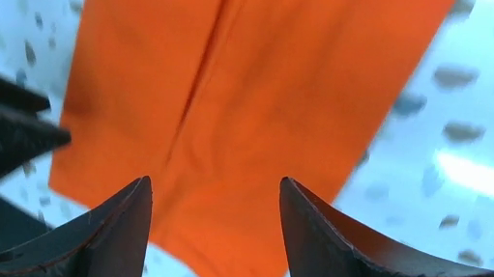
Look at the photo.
The sideways correction needed to align the end effector with the orange cloth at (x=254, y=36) is 0.9 inches right.
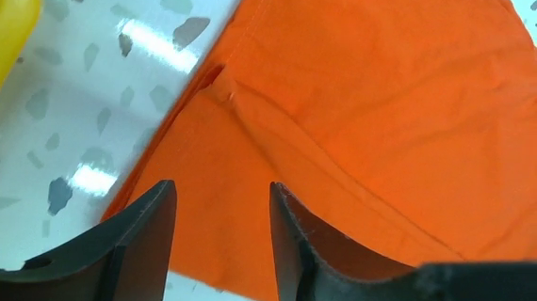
The sideways correction needed to align the end effector with the orange cloth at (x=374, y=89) is 4.3 inches right.
